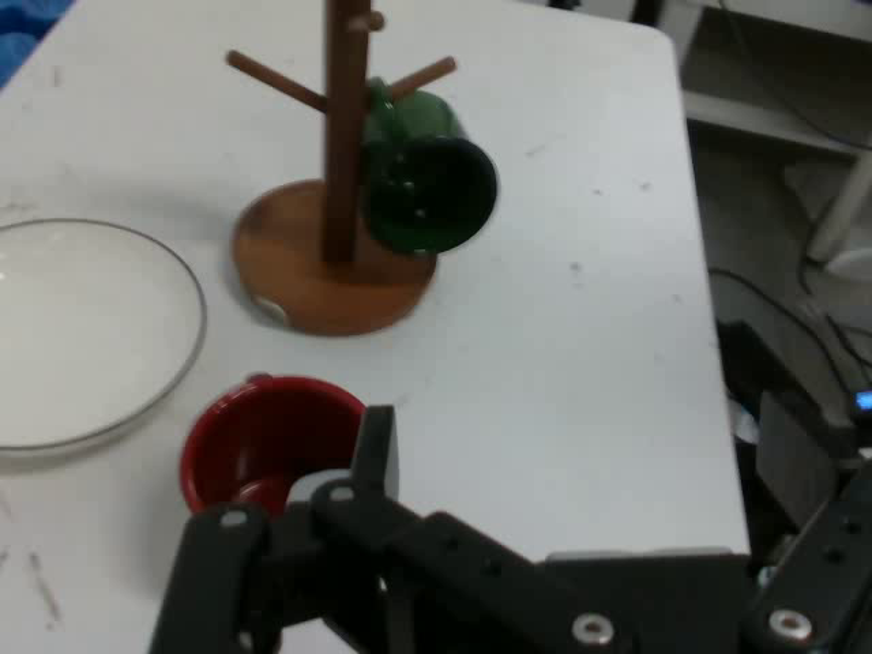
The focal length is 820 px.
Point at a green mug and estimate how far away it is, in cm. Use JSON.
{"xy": [428, 177], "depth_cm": 52.8}
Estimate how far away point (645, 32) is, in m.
0.928
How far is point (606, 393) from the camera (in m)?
0.558
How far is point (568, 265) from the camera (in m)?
0.644
